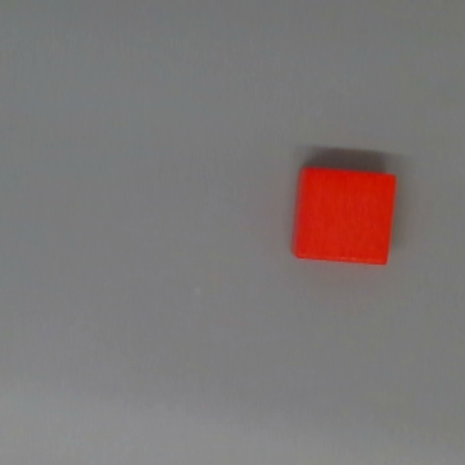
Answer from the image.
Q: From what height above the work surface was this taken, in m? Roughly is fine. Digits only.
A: 0.46
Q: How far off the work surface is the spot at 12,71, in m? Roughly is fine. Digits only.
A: 0.00
